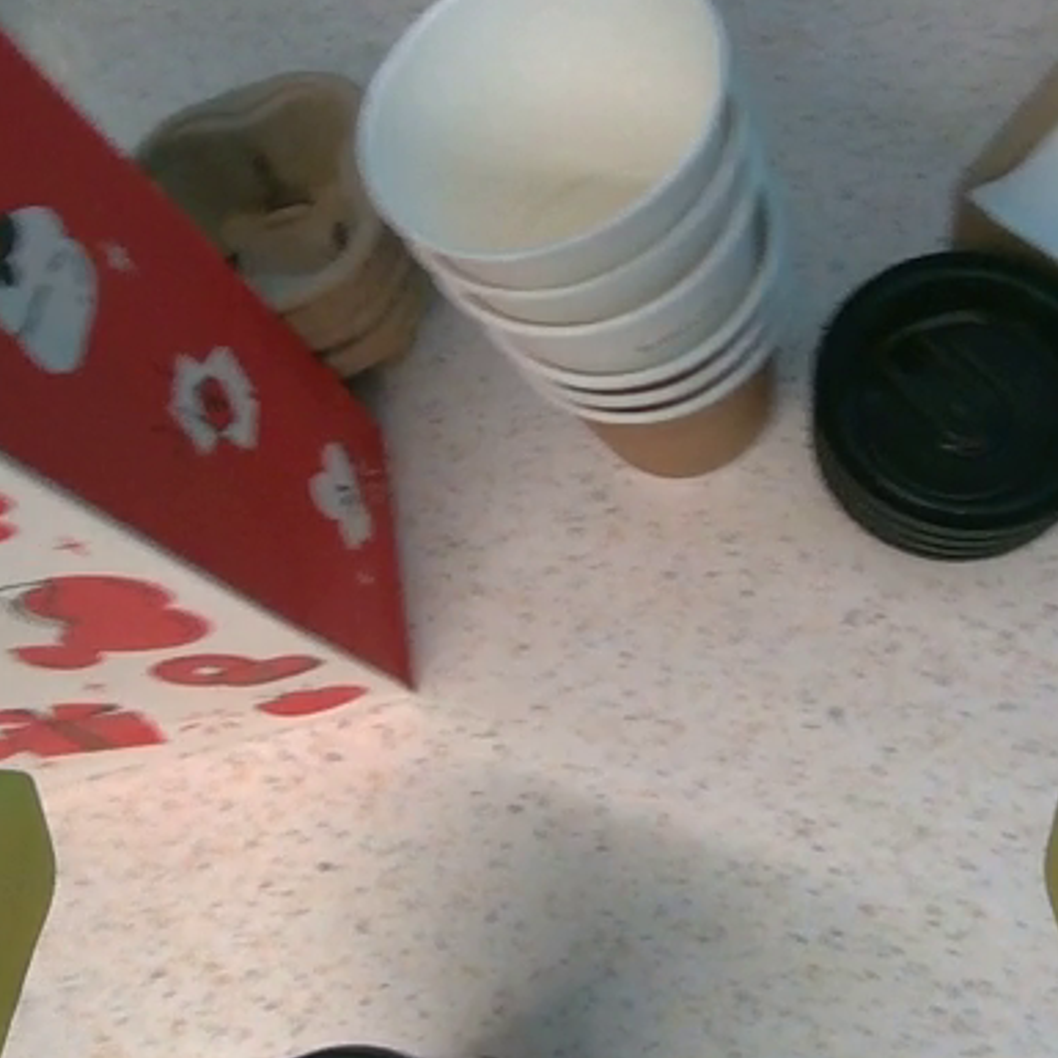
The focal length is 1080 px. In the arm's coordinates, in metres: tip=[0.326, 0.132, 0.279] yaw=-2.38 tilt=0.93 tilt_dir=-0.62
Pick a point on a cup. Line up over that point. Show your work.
Cup: at (539, 136)
Going straight down, the gripper lands at: (763, 905)
Gap right in the picture ≈ -0.031 m
Gap up in the picture ≈ 0.185 m
Picture right, in the arm's axes = (cos(yaw), sin(yaw)) = (cos(-2.38), sin(-2.38)) = (-0.724, -0.690)
Picture up, in the arm's axes = (-sin(yaw), cos(yaw)) = (0.690, -0.724)
Move = gap right * picture right + gap up * picture up = -0.031 * (-0.724, -0.690) + 0.185 * (0.690, -0.724) = (0.150, -0.113) m
New position = tip + move = (0.326, 0.132) + (0.150, -0.113) = (0.476, 0.019) m
Distance to move = sqrt(0.150^2 + (-0.113)^2) = 0.188 m
Lined up before moving (within 0.02 m)? 0.188 >= 0.02, so no
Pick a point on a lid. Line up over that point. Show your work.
Lid: at (968, 377)
Going straight down, the gripper lands at: (763, 905)
Gap right in the picture ≈ 0.080 m
Gap up in the picture ≈ 0.148 m
Picture right, in the arm's axes = (cos(yaw), sin(yaw)) = (cos(-2.38), sin(-2.38)) = (-0.724, -0.690)
Picture up, in the arm's axes = (-sin(yaw), cos(yaw)) = (0.690, -0.724)
Move = gap right * picture right + gap up * picture up = 0.080 * (-0.724, -0.690) + 0.148 * (0.690, -0.724) = (0.044, -0.162) m
New position = tip + move = (0.326, 0.132) + (0.044, -0.162) = (0.370, -0.030) m
Distance to move = sqrt(0.044^2 + (-0.162)^2) = 0.168 m
Lined up before moving (within 0.02 m)? 0.168 >= 0.02, so no
